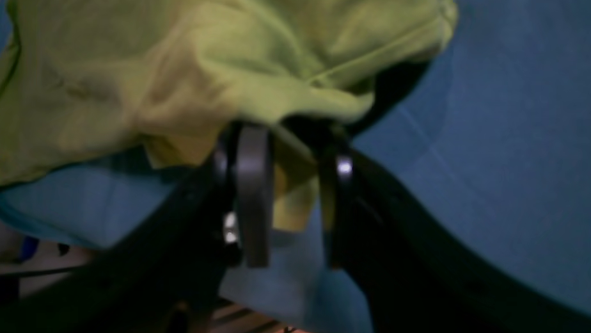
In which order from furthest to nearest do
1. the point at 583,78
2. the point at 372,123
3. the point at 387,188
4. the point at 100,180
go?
the point at 100,180
the point at 372,123
the point at 583,78
the point at 387,188

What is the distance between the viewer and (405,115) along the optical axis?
158mm

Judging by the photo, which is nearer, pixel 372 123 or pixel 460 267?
pixel 460 267

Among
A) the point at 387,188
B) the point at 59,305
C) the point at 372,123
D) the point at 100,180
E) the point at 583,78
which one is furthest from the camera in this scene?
the point at 100,180

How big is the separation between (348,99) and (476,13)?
0.229 ft

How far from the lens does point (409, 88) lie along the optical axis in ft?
0.517

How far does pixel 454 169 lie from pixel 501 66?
0.146 feet

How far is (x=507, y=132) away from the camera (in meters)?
0.135

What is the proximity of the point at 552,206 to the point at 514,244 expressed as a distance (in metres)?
0.019

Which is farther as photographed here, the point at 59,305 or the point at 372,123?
the point at 372,123

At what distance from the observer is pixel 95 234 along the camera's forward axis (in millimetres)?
296

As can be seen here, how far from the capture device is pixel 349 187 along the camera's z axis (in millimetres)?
89

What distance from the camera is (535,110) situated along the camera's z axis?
130mm

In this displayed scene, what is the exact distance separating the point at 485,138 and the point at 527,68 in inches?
1.17

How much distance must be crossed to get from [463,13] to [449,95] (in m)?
0.035

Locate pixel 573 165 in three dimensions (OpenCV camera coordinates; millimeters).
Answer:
(97, 0, 122)

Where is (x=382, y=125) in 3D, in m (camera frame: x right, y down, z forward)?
(0.041, -0.019, 0.164)

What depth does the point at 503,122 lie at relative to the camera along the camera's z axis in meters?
0.136

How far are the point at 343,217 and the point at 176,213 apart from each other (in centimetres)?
4.1

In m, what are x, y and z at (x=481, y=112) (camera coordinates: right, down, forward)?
(0.075, -0.022, 0.140)

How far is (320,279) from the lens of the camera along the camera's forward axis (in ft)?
0.574

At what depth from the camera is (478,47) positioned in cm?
14.2

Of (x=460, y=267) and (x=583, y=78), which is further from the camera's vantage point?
(x=583, y=78)
